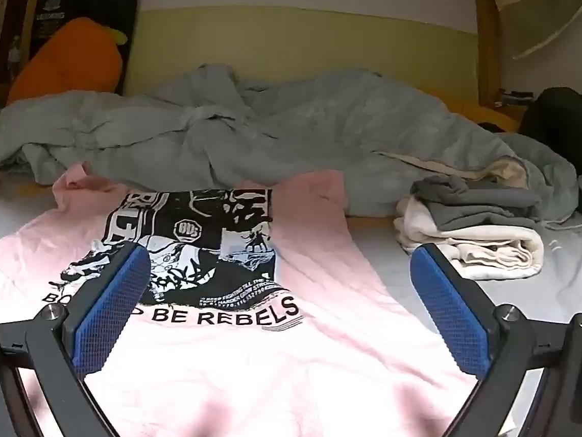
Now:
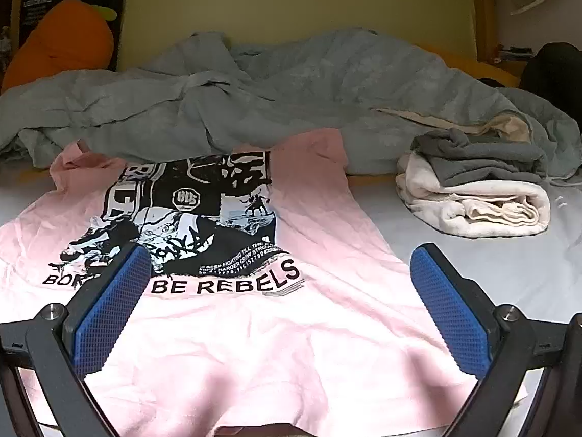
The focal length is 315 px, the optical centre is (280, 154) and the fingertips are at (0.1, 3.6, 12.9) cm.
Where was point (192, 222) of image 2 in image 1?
[193, 254]
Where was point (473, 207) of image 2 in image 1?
[468, 251]
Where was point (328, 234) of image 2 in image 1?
[327, 274]
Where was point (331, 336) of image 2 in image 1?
[328, 370]
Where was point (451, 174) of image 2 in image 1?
[448, 219]
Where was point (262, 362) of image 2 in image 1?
[261, 392]
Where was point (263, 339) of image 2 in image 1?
[262, 370]
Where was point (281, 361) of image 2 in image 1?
[280, 391]
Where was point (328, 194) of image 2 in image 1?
[327, 235]
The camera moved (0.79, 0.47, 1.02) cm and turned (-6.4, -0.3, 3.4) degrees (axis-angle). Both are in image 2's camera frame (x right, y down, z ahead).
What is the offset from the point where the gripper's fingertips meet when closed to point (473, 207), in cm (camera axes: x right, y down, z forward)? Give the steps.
Same point in image 1: (468, 251)
Lens distortion: too large to triangulate
Depth by eye: about 28.5 cm
Right of the camera: about 20.5 cm
Down from the camera: about 5.6 cm
From the fingertips = (right, down, depth) - fingertips = (20.5, 5.6, 28.5) - (0.1, 3.6, 12.9) = (20.4, 2.0, 15.6) cm
Is that point where the fingertips would close? no
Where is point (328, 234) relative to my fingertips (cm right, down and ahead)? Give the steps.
Same point in image 1: (327, 274)
Lens distortion: small
Corrected for the turn = (327, 274) rotated by (6.4, 0.3, -3.4) degrees = (333, 232)
Shift in x = 333 - 328 = 5 px, too small to triangulate
Depth by eye: about 29.2 cm
Right of the camera: about 4.6 cm
Down from the camera: about 7.6 cm
From the fingertips = (right, down, depth) - fingertips = (4.6, 7.6, 29.2) - (0.1, 3.6, 12.9) = (4.5, 4.0, 16.3) cm
Is that point where the fingertips would close? no
